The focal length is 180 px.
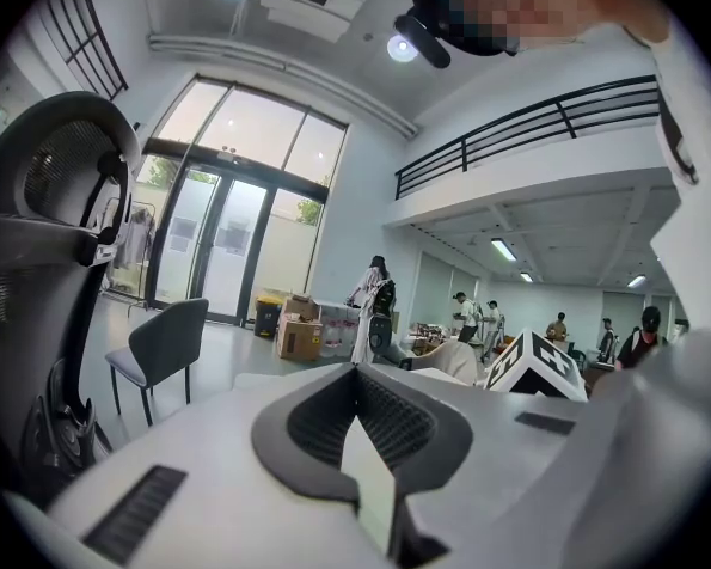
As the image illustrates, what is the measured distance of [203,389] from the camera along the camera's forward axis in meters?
1.116

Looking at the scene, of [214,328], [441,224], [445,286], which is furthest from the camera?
[445,286]

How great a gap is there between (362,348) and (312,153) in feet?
11.743

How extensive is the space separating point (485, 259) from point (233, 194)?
6526 millimetres

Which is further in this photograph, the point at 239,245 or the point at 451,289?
the point at 451,289

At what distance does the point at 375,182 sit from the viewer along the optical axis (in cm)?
338.3

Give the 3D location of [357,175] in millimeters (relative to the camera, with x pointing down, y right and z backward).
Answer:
(-2148, 50, -3202)

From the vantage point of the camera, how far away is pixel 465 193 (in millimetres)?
2024

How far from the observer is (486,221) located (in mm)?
2718

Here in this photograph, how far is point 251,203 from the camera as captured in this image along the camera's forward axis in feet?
8.524

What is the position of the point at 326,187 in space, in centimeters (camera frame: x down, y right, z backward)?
(-186.1, -54.7, -315.8)

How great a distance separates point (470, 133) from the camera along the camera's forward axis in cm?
203.7

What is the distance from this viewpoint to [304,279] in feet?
10.257

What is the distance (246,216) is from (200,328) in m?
2.479

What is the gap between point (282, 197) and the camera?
284.6cm

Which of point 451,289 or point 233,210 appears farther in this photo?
point 451,289

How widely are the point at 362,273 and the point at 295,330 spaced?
172.2cm

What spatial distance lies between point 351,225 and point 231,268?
2201mm

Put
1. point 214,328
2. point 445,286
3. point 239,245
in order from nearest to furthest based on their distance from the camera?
1. point 214,328
2. point 239,245
3. point 445,286

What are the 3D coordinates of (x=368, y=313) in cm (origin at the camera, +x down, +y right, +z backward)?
(35.3, 15.7, -215.1)

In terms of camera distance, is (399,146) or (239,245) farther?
(399,146)

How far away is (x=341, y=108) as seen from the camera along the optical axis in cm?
279.6

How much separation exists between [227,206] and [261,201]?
0.559m
